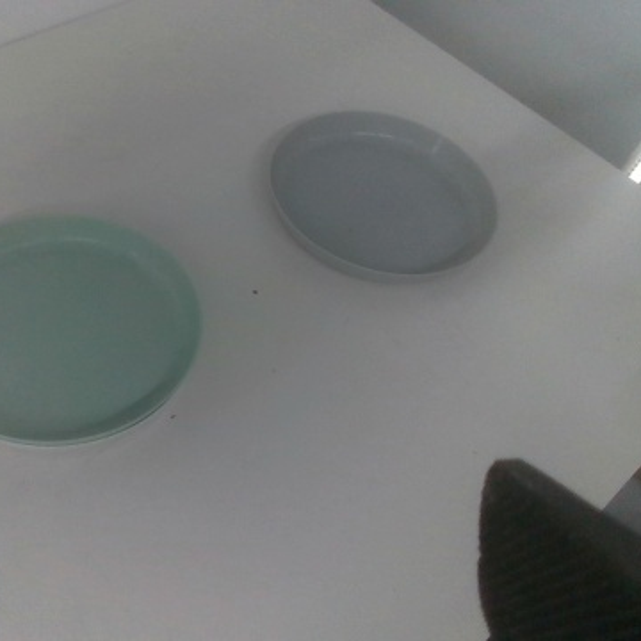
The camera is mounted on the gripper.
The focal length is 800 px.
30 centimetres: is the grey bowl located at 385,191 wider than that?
No
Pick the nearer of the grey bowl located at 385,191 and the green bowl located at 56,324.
green bowl
